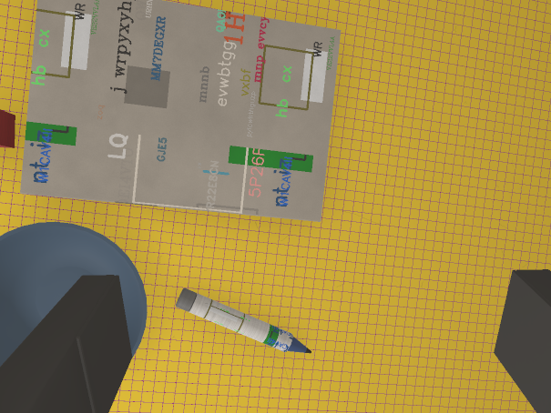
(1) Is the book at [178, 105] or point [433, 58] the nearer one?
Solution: The book at [178, 105]
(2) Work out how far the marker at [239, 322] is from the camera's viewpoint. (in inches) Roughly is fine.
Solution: About 14 in
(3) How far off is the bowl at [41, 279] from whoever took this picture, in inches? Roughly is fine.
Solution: About 14 in
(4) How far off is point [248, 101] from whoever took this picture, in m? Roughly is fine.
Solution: About 0.35 m
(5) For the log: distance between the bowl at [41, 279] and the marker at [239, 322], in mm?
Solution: About 166 mm
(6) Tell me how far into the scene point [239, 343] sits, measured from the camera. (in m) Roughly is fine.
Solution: About 0.38 m
